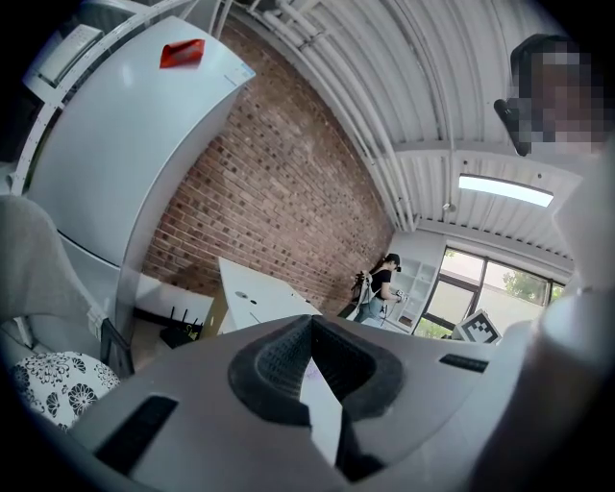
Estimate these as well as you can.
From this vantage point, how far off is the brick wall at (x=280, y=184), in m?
1.17 metres
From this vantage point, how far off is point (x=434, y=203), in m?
2.08 metres
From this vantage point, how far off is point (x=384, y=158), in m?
1.58 metres
